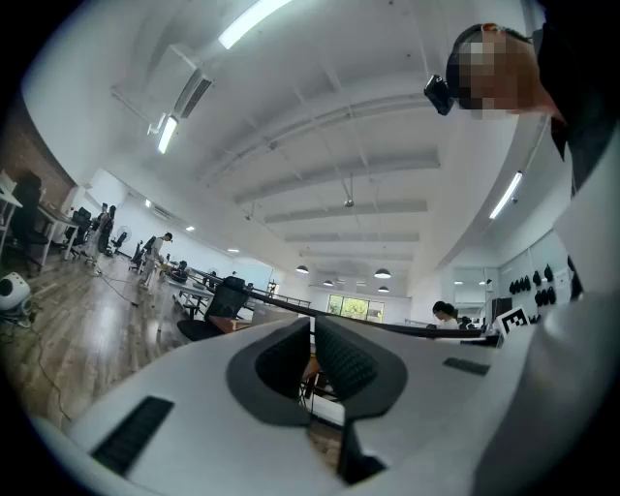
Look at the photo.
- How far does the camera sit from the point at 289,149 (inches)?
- 100.3 in
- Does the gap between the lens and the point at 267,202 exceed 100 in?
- yep
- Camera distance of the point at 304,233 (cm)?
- 608.5 cm
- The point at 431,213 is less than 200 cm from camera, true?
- nope
